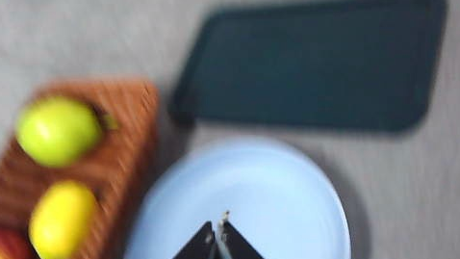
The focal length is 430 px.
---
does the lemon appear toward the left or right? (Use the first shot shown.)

Left.

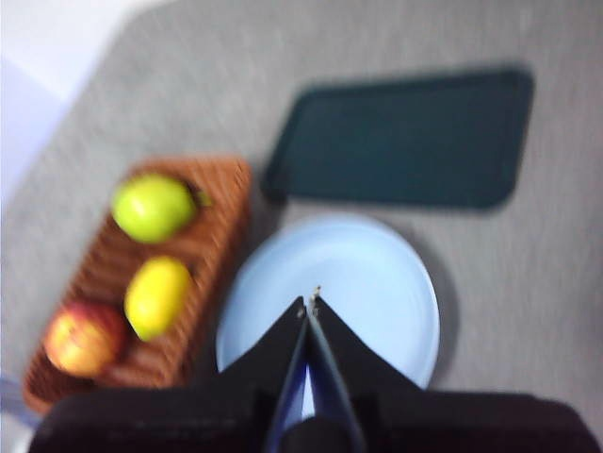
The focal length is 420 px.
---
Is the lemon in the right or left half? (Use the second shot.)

Left.

